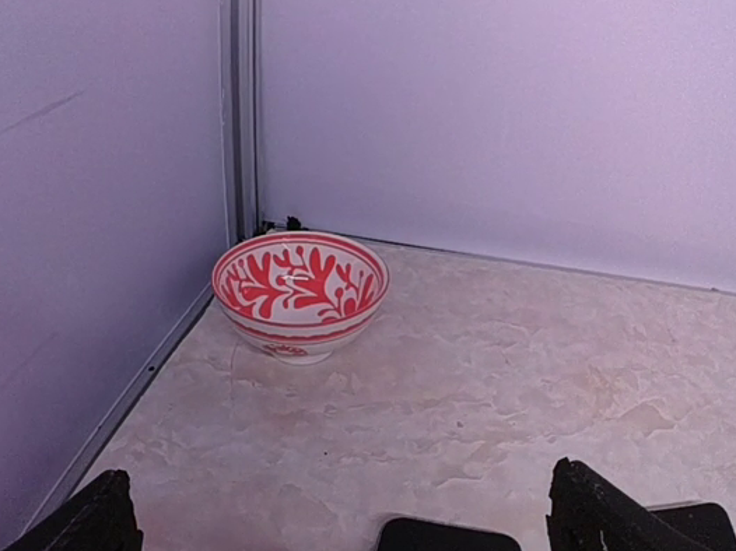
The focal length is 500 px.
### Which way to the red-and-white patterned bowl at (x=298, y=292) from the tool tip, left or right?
Left, as far as I can tell.

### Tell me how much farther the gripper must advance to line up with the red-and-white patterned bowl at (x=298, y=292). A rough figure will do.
Looks like 25 centimetres.

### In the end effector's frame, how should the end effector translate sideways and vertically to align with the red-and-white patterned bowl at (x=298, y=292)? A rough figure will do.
Move the gripper 3 centimetres left and 10 centimetres down.

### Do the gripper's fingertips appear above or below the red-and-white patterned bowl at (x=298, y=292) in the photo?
The gripper's fingertips appear below the red-and-white patterned bowl at (x=298, y=292) in the photo.

